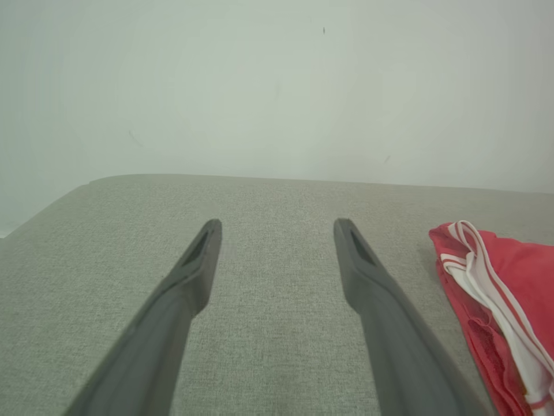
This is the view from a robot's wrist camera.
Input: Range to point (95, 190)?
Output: Depth: 42.3 cm.
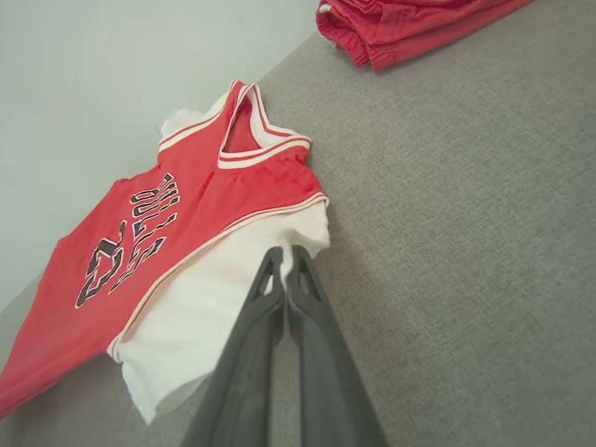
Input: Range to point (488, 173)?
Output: Depth: 16.5 cm.
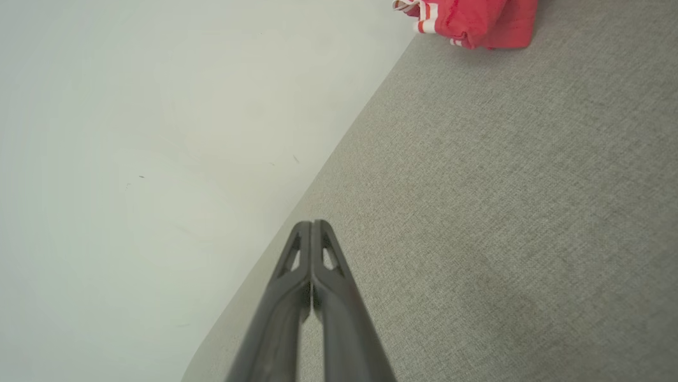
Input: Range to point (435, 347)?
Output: Depth: 18.0 cm.
